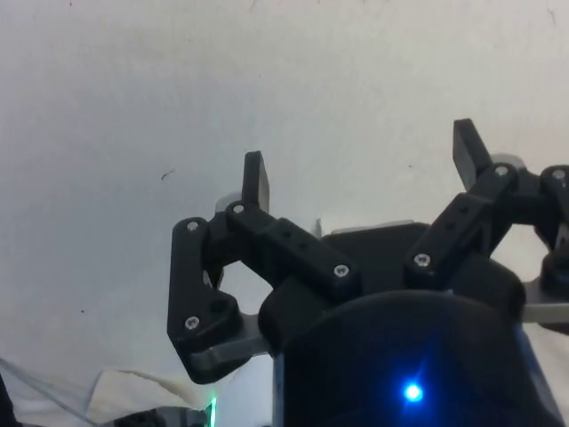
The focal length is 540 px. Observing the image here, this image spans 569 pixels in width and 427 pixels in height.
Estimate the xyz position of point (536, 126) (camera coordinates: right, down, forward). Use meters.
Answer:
(0.222, -0.086, 0.485)

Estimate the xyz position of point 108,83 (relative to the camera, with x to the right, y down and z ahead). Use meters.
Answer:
(-0.147, -0.116, 0.450)

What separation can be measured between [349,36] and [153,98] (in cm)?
17.1

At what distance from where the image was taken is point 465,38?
43.5 centimetres

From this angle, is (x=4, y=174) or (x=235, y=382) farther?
(x=235, y=382)

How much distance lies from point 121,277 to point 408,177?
1.047ft

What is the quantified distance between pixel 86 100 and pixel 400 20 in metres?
0.266

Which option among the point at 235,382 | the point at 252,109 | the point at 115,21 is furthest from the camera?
the point at 235,382

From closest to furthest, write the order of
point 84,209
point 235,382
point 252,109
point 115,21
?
point 115,21
point 252,109
point 84,209
point 235,382

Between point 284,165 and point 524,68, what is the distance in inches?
8.61

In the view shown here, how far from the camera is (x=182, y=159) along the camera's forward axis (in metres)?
0.496

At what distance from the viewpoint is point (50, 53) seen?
1.425 ft

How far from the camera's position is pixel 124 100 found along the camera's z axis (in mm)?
460

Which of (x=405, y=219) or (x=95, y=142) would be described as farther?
(x=405, y=219)

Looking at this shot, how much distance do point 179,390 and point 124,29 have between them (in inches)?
17.73

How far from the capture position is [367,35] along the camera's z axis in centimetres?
43.1

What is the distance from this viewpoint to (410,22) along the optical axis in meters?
0.426

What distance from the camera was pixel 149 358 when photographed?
0.667 meters

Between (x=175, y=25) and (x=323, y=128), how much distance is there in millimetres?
149

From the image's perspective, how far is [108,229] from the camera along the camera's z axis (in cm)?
54.4

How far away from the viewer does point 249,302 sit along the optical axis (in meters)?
0.610

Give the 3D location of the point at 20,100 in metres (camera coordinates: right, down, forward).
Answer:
(-0.224, -0.102, 0.458)

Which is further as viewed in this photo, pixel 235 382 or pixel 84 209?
pixel 235 382
